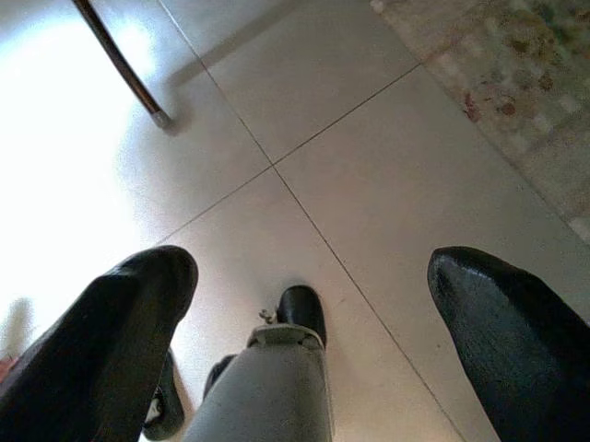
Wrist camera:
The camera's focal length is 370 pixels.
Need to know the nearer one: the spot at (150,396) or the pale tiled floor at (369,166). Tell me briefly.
The spot at (150,396) is in front.
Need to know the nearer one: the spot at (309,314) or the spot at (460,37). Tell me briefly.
The spot at (309,314) is in front.
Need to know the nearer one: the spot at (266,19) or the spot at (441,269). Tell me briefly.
The spot at (441,269) is in front.
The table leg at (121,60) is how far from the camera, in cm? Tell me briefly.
Roughly 59.7 centimetres from the viewpoint.
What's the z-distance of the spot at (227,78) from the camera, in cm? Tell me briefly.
It's 68.3 centimetres away.
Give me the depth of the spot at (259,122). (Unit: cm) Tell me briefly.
67.0 centimetres from the camera.
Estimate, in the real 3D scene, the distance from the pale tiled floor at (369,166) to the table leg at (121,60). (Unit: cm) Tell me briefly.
Looks like 44.3 centimetres.
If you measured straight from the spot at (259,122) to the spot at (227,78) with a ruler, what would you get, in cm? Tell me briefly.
roughly 10.5 centimetres
